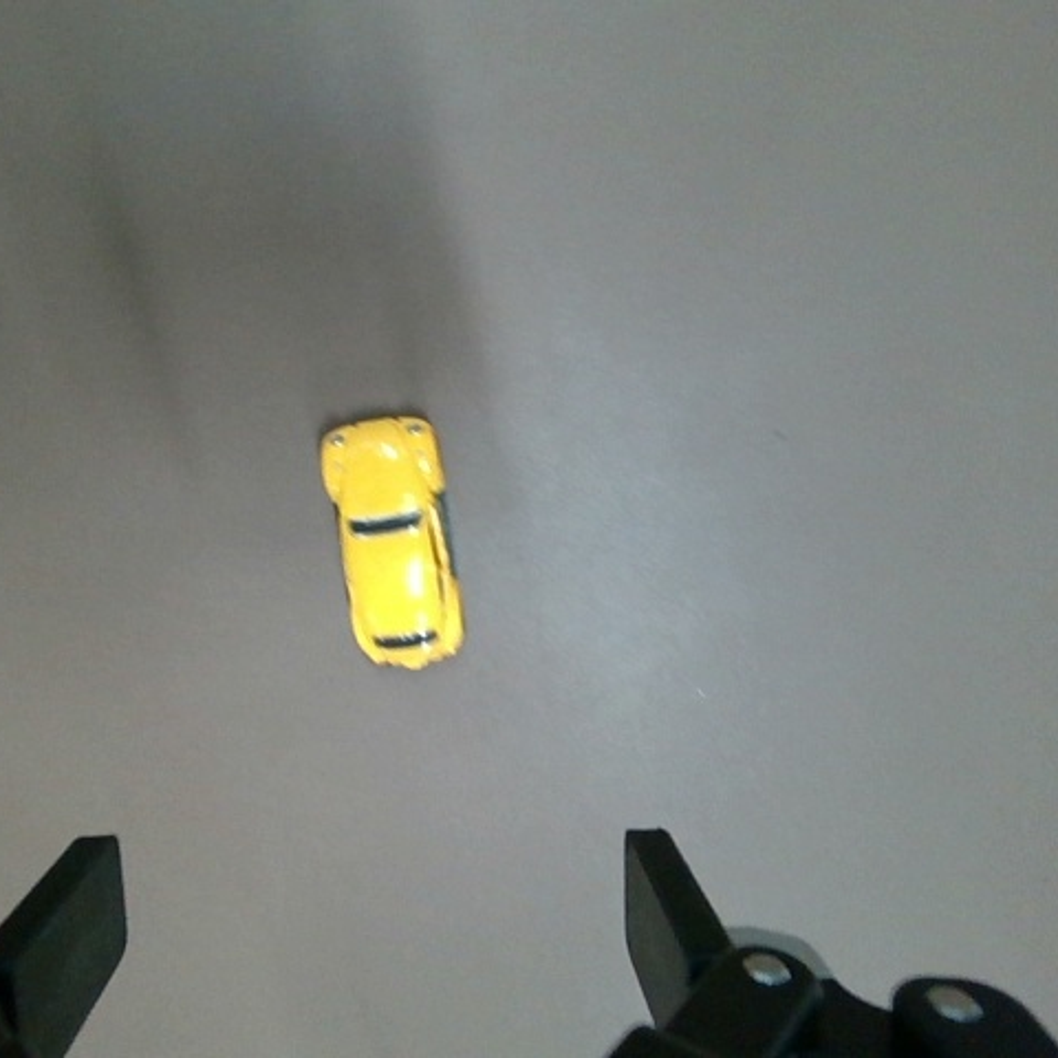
[request] So how long's the car? No need to be exact.
[reply] around 4 inches
[request] Planning a pinch grasp: is the car narrower than the 0.8 inches finger gap?
[reply] nope
[request] Could you estimate how far the car is from the camera? No need to be exact.
[reply] around 13 inches
